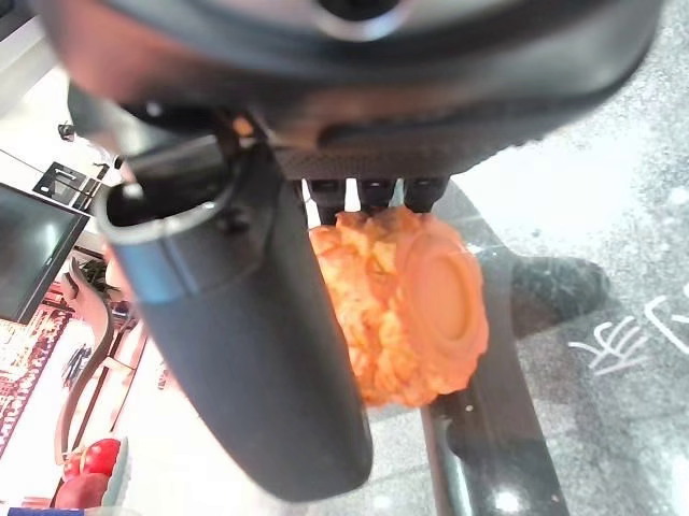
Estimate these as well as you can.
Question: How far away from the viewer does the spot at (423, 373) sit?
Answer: It's about 10.1 cm away.

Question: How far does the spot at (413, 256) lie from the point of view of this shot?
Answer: Estimated at 10.9 cm.

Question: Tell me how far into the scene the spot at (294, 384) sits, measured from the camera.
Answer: Its depth is about 6.3 cm.

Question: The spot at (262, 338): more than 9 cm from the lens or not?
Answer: no

